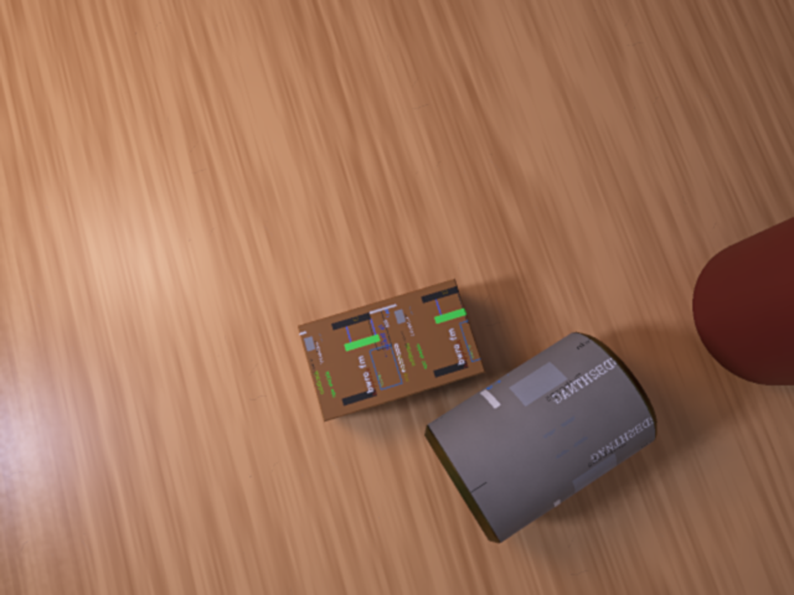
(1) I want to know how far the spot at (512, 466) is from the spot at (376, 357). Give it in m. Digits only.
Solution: 0.097
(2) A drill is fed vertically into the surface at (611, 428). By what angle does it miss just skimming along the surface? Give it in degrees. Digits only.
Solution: 72
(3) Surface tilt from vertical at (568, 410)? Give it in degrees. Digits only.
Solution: 78
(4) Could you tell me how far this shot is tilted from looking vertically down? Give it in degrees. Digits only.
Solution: 9
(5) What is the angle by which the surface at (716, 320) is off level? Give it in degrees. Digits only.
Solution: 89
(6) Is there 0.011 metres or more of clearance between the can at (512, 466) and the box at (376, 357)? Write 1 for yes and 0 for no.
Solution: 0
